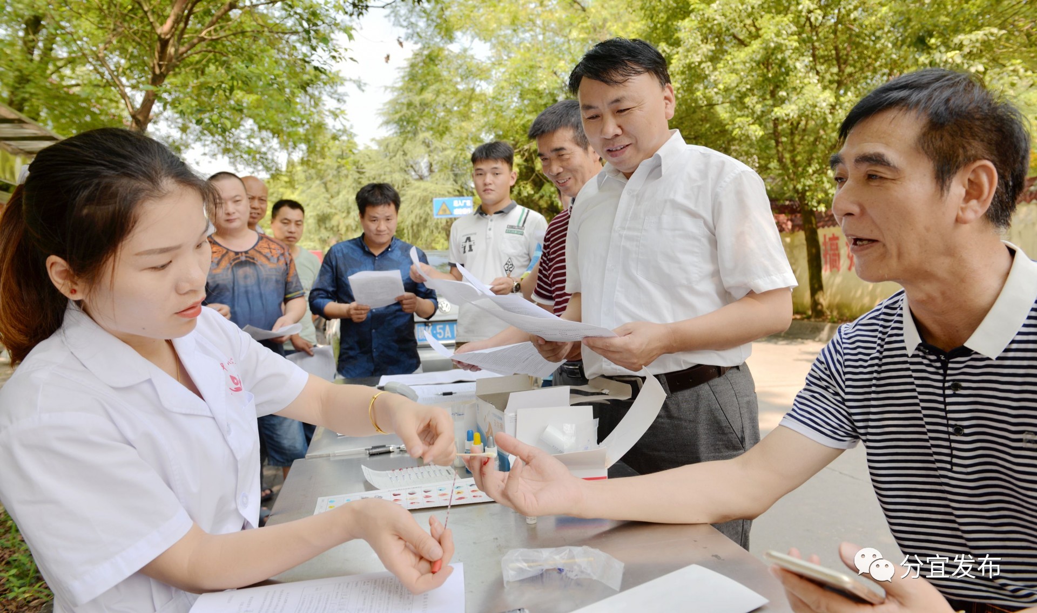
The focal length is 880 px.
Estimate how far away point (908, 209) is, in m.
1.15
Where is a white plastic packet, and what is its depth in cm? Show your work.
Pixel: (563, 564)
Edge pixels: (501, 562), (622, 567)
Apparent size = √((622 − 501)² + (567 − 562)²) = 121 px
Physical size ≈ 15.3 cm
Depth = focal length × physical size ÷ apparent size = 880 × 15.3 ÷ 121 = 111.3 cm
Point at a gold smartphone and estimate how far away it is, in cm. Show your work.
Pixel: (829, 578)
Edge pixels: (763, 553), (884, 600)
Apparent size = √((884 − 763)² + (600 − 553)²) = 130 px
Physical size ≈ 12.6 cm
Depth = focal length × physical size ÷ apparent size = 880 × 12.6 ÷ 130 = 85.3 cm
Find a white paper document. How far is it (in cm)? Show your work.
Pixel: (413, 496)
Edge pixels: (317, 502), (492, 498)
Apparent size = √((492 − 317)² + (502 − 498)²) = 175 px
Physical size ≈ 27.4 cm
Depth = focal length × physical size ÷ apparent size = 880 × 27.4 ÷ 175 = 137.8 cm
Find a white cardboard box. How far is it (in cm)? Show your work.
Pixel: (560, 397)
Edge pixels: (477, 404), (649, 424)
Apparent size = √((649 − 477)² + (424 − 404)²) = 173 px
Physical size ≈ 27.8 cm
Depth = focal length × physical size ÷ apparent size = 880 × 27.8 ÷ 173 = 141.4 cm
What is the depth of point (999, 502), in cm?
114.1
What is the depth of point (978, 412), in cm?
114.1
